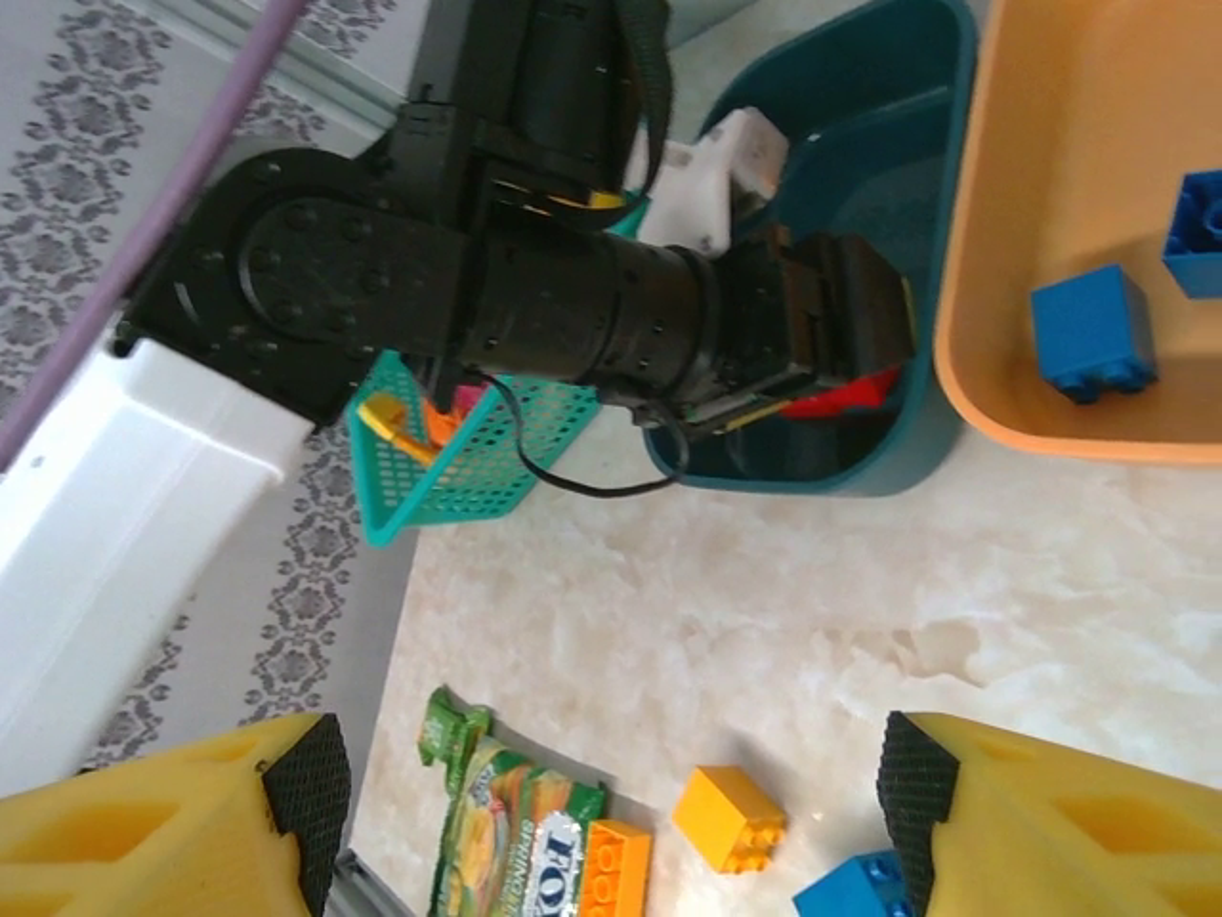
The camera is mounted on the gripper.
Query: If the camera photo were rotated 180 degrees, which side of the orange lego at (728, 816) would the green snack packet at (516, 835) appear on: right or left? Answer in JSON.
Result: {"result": "right"}
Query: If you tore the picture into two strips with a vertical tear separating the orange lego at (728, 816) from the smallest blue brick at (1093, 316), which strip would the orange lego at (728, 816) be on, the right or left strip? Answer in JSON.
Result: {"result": "left"}
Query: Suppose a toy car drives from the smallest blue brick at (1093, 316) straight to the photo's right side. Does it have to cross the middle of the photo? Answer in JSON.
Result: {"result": "no"}
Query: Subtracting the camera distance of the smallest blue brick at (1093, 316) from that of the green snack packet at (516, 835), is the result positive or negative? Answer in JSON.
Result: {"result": "positive"}
